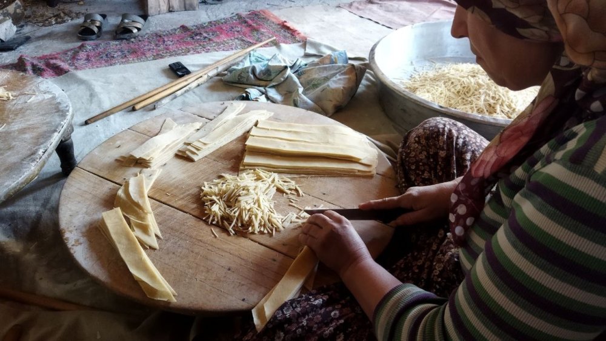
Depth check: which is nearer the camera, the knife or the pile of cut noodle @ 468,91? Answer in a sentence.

Of the knife and the pile of cut noodle @ 468,91, the lower depth value goes to the knife.

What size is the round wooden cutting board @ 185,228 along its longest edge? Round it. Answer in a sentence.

In real life, the round wooden cutting board @ 185,228 is about 2ft long.

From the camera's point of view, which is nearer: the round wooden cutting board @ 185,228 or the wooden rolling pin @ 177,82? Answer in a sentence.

The nearer to the camera, of the round wooden cutting board @ 185,228 and the wooden rolling pin @ 177,82, is the round wooden cutting board.

